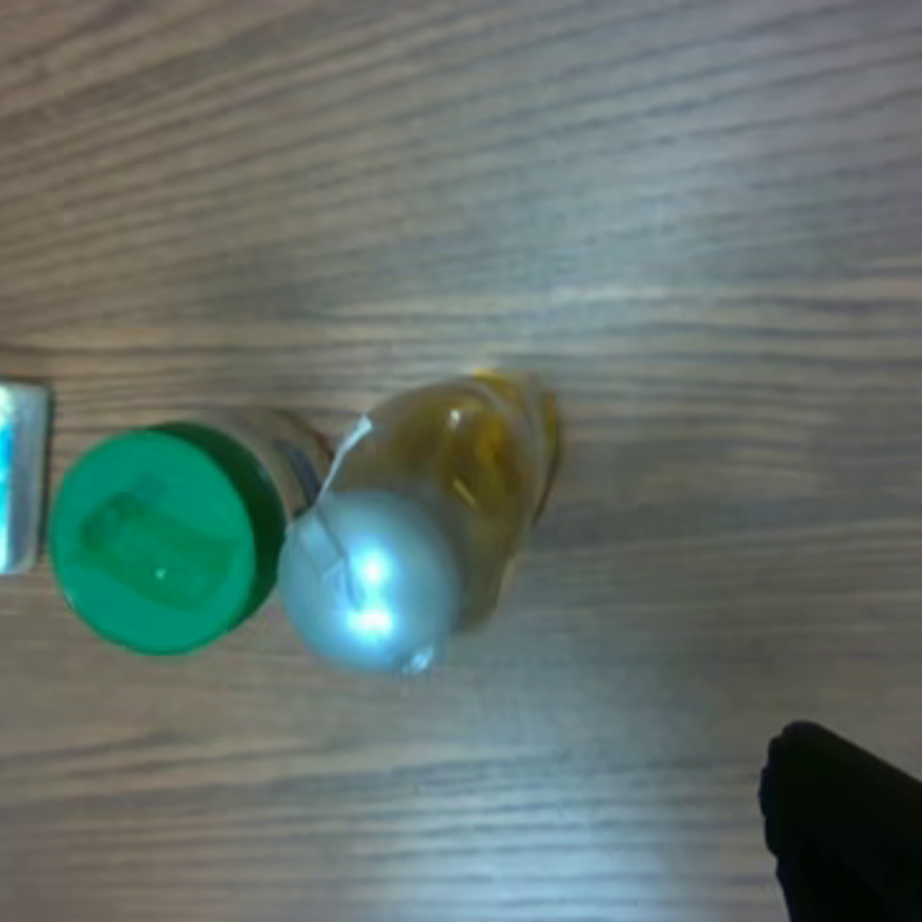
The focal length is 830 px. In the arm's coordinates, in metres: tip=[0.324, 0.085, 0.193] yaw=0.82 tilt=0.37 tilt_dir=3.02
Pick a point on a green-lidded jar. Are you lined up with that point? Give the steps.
Green-lidded jar: at (183, 495)
Going straight down, the gripper lands at: (443, 636)
Gap right in the picture ≈ -0.086 m
Gap up in the picture ≈ 0.006 m
Picture right, in the arm's axes = (cos(yaw), sin(yaw)) = (cos(0.82), sin(0.82)) = (0.682, 0.731)
Picture up, in the arm's axes = (-sin(yaw), cos(yaw)) = (-0.731, 0.682)
Move = gap right × picture right + gap up × picture up = -0.086 × (0.682, 0.731) + 0.006 × (-0.731, 0.682) = (-0.063, -0.059) m
New position = tip + move = (0.324, 0.085) + (-0.063, -0.059) = (0.261, 0.026) m
Distance to move = √((-0.063)² + (-0.059)²) = 0.086 m
Lined up (within 0.02 m)? 0.086 ≥ 0.02, so no
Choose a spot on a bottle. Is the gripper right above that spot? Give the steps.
Bottle: at (400, 549)
Going straight down, the gripper lands at: (443, 636)
Gap right in the picture ≈ -0.006 m
Gap up in the picture ≈ 0.015 m
Picture right, in the arm's axes = (cos(yaw), sin(yaw)) = (cos(0.82), sin(0.82)) = (0.682, 0.731)
Picture up, in the arm's axes = (-sin(yaw), cos(yaw)) = (-0.731, 0.682)
Move = gap right × picture right + gap up × picture up = -0.006 × (0.682, 0.731) + 0.015 × (-0.731, 0.682) = (-0.015, 0.006) m
New position = tip + move = (0.324, 0.085) + (-0.015, 0.006) = (0.309, 0.091) m
Distance to move = √((-0.015)² + 0.006²) = 0.016 m
Lined up (within 0.02 m)? 0.016 < 0.02, so yes
